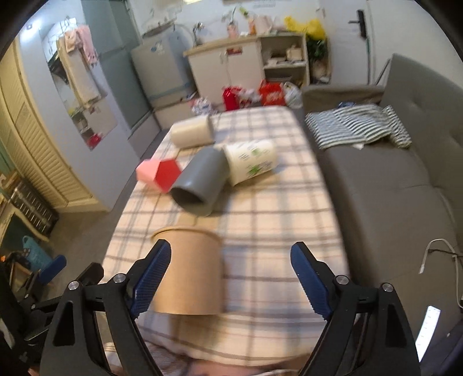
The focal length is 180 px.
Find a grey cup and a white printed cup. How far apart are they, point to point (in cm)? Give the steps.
Grey cup: at (200, 185), depth ≈ 24.3 cm
White printed cup: at (250, 163), depth ≈ 27.3 cm
Difference in the image plane ≈ 8.1 cm
Depth difference = 27.3 - 24.3 = 3.0 cm
Distance = √(difference in the image plane² + depth difference²) = √(8.1² + 3.0²) = 8.6 cm
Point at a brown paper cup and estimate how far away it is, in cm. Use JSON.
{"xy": [189, 270], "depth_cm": 15.6}
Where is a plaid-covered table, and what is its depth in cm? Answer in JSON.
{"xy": [275, 220], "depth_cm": 24.8}
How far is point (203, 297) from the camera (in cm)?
14.8
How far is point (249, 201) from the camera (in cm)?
28.2
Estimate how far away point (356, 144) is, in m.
0.600
